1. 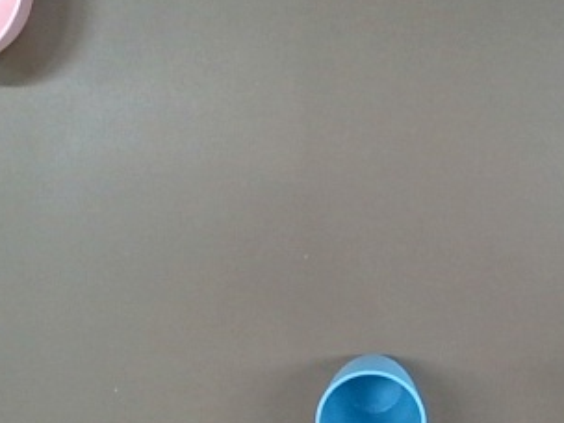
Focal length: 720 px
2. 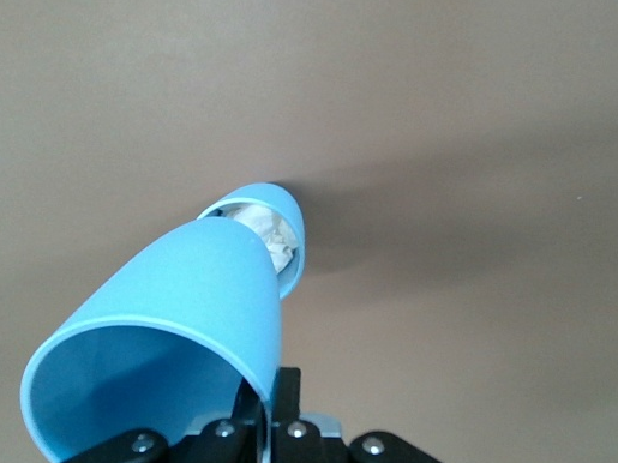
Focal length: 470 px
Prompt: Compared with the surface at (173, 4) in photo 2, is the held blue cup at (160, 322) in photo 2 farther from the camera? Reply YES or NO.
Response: NO.

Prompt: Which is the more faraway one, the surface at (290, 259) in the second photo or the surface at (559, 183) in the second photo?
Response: surface at (559, 183) in the second photo

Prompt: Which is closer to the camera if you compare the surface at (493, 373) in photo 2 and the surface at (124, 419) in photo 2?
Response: surface at (124, 419) in photo 2

